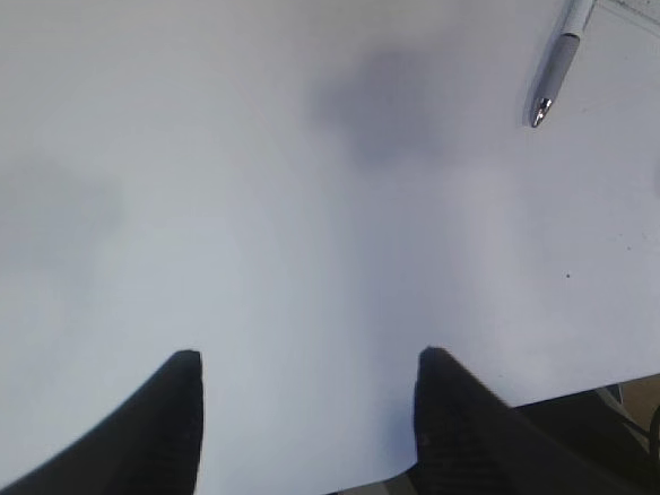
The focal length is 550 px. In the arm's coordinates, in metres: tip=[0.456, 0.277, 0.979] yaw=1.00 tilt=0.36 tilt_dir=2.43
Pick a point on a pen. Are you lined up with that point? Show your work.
Pen: pixel (565, 46)
Spot straight below the gripper: (285, 294)
Error right in the picture ≈ 0.159 m
Error up in the picture ≈ 0.143 m
Picture right, in the arm's axes = (cos(yaw), sin(yaw)) = (cos(1.00), sin(1.00)) = (0.540, 0.841)
Picture up, in the arm's axes = (-sin(yaw), cos(yaw)) = (-0.841, 0.540)
Move = error right × picture right + error up × picture up = 0.159 × (0.540, 0.841) + 0.143 × (-0.841, 0.540) = (-0.034, 0.211) m
New position = tip + move = (0.456, 0.277) + (-0.034, 0.211) = (0.422, 0.488) m
Distance to move = √((-0.034)² + 0.211²) = 0.214 m
Lined up (within 0.02 m)? 0.214 ≥ 0.02, so no
